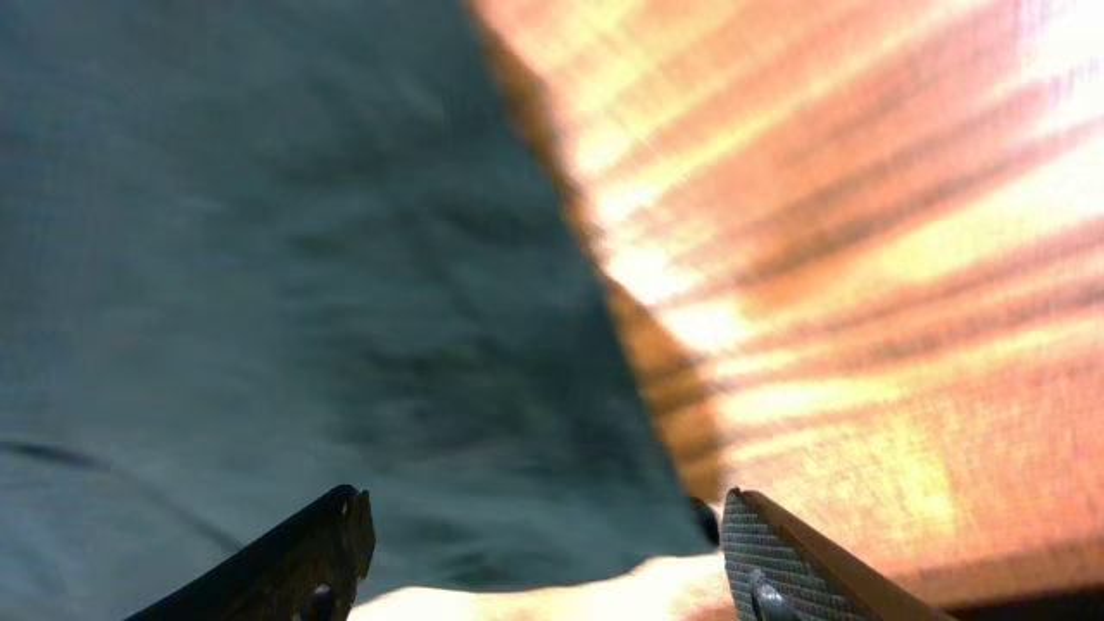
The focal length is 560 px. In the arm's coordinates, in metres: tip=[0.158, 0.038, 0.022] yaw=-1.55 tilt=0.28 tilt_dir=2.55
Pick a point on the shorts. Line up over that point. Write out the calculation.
Shorts: at (259, 259)
Going straight down, the gripper lands at: (573, 369)
Offset right in the picture ≈ -0.069 m
Offset up in the picture ≈ 0.020 m
Picture right, in the arm's axes = (cos(yaw), sin(yaw)) = (cos(-1.55), sin(-1.55)) = (0.021, -1.000)
Picture up, in the arm's axes = (-sin(yaw), cos(yaw)) = (1.000, 0.021)
Move = offset right * picture right + offset up * picture up = -0.069 * (0.021, -1.000) + 0.020 * (1.000, 0.021) = (0.019, 0.069) m
New position = tip + move = (0.158, 0.038) + (0.019, 0.069) = (0.177, 0.107) m
Length of the move = sqrt(0.019^2 + 0.069^2) = 0.072 m
Already lined up (within 0.02 m)? 0.072 >= 0.02, so no
